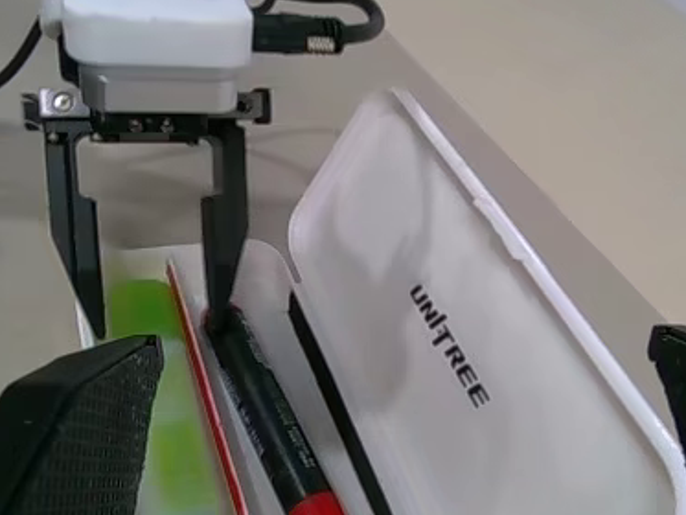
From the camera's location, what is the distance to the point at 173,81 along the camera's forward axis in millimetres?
204

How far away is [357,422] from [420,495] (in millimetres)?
39

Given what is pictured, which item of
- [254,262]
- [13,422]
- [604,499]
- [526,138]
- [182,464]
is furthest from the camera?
[526,138]

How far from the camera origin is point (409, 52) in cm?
55.6

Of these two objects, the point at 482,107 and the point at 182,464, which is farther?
the point at 482,107

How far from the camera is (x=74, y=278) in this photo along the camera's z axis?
258 mm

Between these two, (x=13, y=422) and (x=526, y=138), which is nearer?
(x=13, y=422)

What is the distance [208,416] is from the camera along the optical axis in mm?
269

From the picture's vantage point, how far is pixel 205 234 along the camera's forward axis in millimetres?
281

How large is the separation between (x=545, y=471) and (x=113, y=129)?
176 millimetres

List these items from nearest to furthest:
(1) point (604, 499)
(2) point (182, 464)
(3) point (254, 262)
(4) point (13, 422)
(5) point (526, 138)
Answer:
(4) point (13, 422), (1) point (604, 499), (2) point (182, 464), (3) point (254, 262), (5) point (526, 138)

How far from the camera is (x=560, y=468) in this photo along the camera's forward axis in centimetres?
20.2

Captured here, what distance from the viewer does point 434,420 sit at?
0.811 feet

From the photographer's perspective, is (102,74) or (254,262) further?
(254,262)

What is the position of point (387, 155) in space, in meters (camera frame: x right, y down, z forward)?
(0.017, -0.039, 0.277)

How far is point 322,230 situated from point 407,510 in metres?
0.121

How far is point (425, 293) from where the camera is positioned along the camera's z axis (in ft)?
0.839

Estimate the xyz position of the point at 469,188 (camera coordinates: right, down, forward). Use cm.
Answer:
(4.1, -2.2, 23.6)

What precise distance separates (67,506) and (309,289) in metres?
0.245

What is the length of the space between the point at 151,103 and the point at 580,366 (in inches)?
5.62

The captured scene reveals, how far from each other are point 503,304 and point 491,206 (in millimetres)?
31

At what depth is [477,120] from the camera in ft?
1.623

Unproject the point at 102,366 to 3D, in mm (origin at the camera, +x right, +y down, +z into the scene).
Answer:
(-28, 13, 83)
